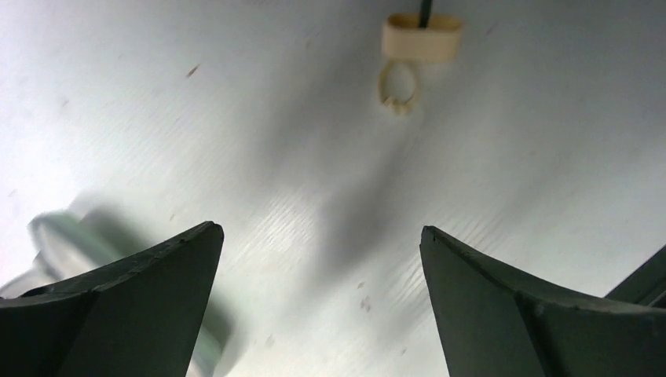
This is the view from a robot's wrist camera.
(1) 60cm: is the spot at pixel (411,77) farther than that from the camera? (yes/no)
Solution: No
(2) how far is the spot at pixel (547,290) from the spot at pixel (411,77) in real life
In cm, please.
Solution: Straight line: 21.4cm.
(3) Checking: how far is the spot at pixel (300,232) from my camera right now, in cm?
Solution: It's roughly 27.1cm from the lens.
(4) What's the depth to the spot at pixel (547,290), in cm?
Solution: 7.8cm from the camera.
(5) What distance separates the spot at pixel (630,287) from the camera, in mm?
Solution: Looks like 237mm.
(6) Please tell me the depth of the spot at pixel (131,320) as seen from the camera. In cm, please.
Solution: It's roughly 8.5cm from the lens.
